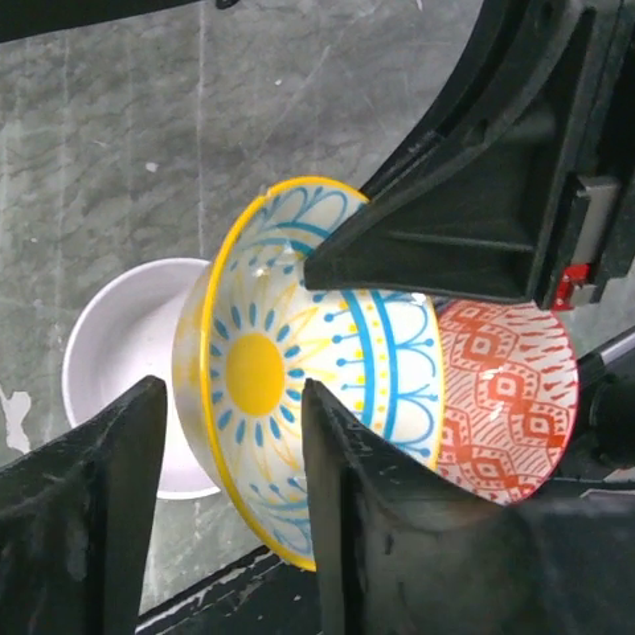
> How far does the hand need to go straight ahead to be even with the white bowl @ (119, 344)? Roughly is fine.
4 in
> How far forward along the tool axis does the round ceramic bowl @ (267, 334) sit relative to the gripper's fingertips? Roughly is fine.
2 in
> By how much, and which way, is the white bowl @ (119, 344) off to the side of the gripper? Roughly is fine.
Left 3 in
